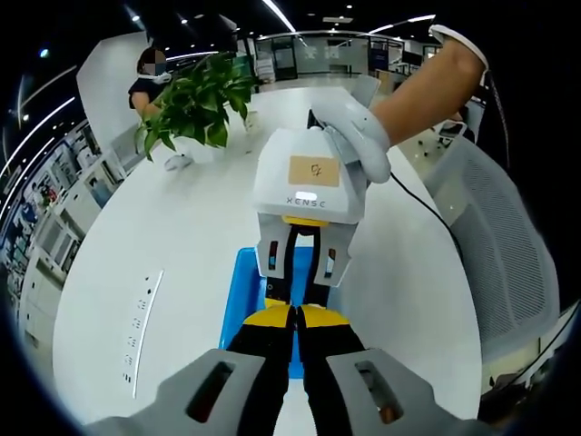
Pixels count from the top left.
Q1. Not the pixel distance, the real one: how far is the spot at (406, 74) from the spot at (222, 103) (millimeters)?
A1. 5259 mm.

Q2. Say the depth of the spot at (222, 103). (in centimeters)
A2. 43.3 cm.

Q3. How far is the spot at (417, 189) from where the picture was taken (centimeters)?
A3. 38.3 cm.

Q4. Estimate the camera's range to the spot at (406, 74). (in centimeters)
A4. 317.7 cm.

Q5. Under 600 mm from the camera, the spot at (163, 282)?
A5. Yes.

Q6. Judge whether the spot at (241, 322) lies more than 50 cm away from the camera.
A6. No.

